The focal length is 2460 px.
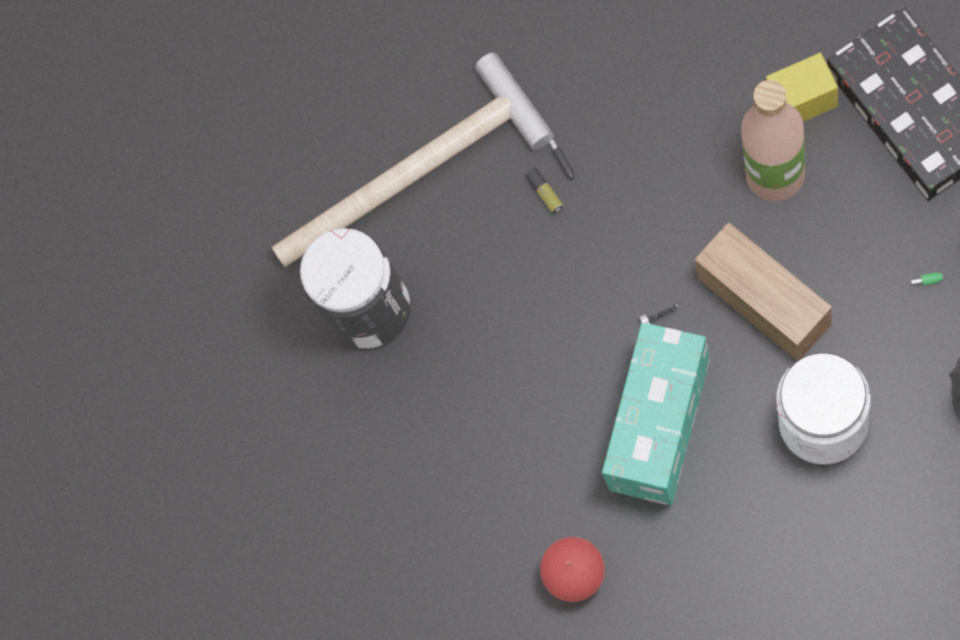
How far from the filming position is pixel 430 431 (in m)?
2.500

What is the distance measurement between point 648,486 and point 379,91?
53.5cm

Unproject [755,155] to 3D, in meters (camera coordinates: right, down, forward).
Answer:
(0.268, -0.160, 2.392)

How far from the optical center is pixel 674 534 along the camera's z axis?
7.998 ft

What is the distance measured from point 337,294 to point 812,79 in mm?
529

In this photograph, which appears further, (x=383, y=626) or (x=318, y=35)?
(x=318, y=35)

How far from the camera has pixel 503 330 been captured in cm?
251.7

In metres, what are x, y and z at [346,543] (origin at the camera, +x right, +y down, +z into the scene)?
(-0.135, 0.225, 2.481)

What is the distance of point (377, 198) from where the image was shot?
255.1 centimetres

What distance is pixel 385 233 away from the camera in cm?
256.2

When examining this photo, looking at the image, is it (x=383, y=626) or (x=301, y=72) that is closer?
(x=383, y=626)

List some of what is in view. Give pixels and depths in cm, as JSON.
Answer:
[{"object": "battery", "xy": [544, 190], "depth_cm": 253.5}, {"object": "box", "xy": [905, 98], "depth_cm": 248.1}]

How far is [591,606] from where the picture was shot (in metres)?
2.430

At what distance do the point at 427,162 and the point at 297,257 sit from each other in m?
0.167

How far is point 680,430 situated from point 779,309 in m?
0.159

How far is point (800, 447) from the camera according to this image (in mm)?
2387

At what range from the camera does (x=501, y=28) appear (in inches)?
102.53
